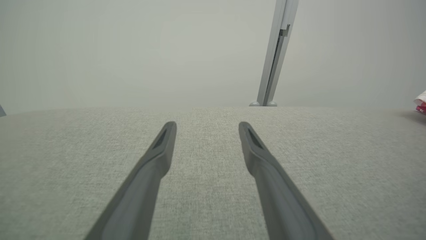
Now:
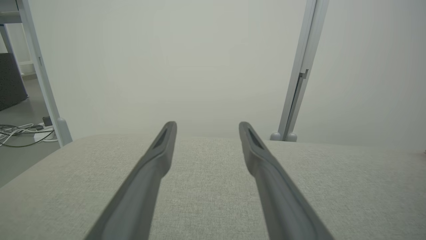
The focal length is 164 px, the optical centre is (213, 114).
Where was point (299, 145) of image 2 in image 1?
[282, 109]
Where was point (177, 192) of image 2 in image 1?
[99, 184]
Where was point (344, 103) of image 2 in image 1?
[326, 66]
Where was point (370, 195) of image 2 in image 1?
[381, 161]
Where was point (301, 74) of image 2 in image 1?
[281, 31]
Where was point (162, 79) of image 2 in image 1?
[112, 41]
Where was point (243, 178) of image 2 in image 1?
[209, 153]
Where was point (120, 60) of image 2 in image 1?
[53, 17]
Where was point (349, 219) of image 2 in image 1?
[365, 199]
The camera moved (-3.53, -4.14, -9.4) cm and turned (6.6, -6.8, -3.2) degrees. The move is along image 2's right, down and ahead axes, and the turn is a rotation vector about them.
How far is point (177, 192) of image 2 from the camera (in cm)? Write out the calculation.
Match in image 1: (99, 184)
Lens distortion: small
Without the rotation = (99, 184) rotated by (-6.6, 6.8, 3.2) degrees = (117, 195)
Parallax in x = 117 - 177 = -60 px
Pixels from centre = 117 - 213 = -96 px
Depth = (focal length * move right - pixels from centre * move ahead) / parallax = (164 * (-3.53) - (-96) * (-9.4)) / (-60) = (-578.92 - 902.4) / (-60) = -1481.32 / (-60) = 24.7 cm
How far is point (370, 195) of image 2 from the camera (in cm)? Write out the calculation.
Match in image 1: (381, 161)
Lens distortion: too large to triangulate
Depth by eye ~ 23.9 cm
